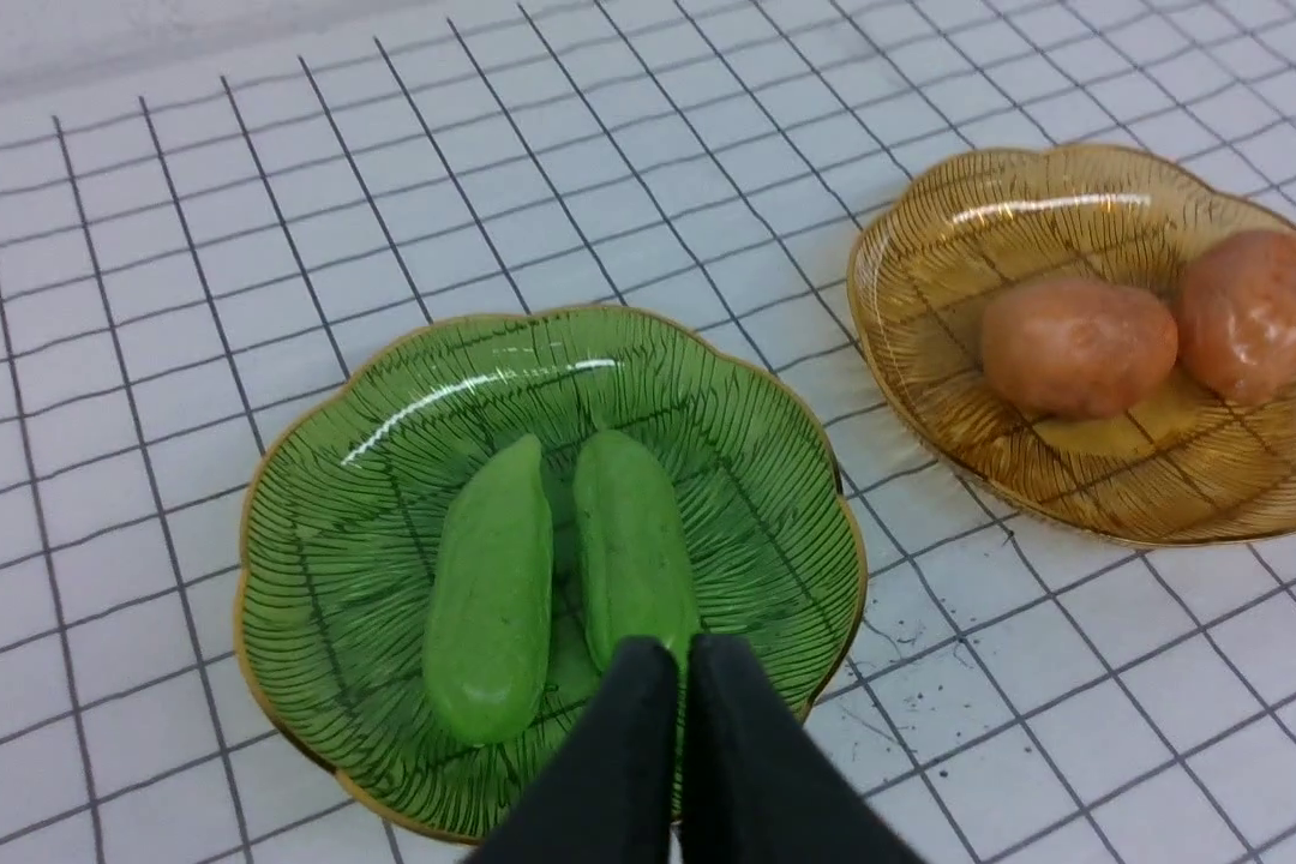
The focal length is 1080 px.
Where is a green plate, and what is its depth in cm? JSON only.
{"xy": [564, 373], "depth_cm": 48.8}
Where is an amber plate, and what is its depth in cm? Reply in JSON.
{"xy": [1188, 472], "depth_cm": 49.9}
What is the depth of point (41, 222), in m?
0.568
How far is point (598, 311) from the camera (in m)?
0.493
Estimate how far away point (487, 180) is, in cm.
60.0
